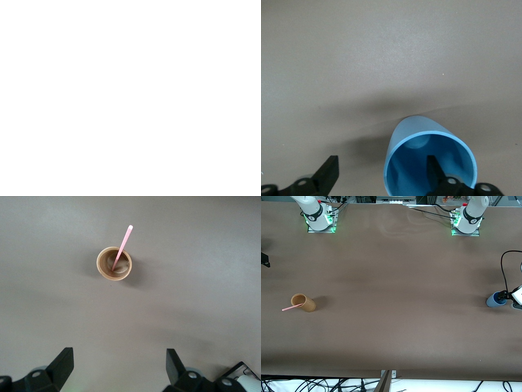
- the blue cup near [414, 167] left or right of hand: right
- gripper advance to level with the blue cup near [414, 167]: 3.6 centimeters
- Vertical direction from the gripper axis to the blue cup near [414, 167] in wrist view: down
